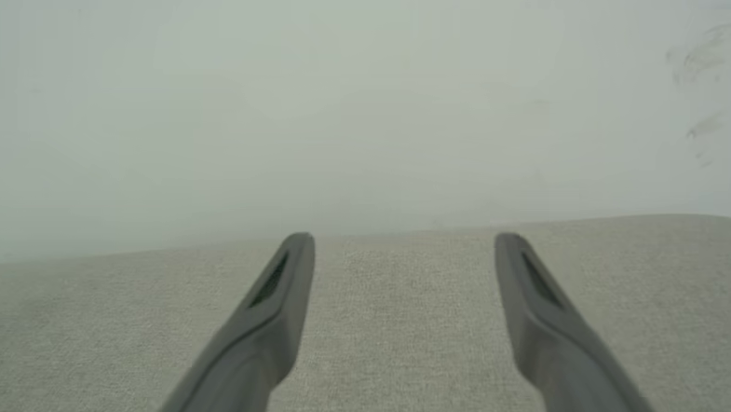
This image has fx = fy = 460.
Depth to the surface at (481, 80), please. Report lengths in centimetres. Around 55.3 cm
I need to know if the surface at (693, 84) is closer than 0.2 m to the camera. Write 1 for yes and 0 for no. 0
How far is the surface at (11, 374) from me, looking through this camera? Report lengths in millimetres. Around 354 mm
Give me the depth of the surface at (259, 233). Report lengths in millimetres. Around 687 mm
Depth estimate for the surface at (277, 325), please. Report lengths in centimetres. Around 8.2 cm
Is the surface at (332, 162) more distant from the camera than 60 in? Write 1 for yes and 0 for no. 0
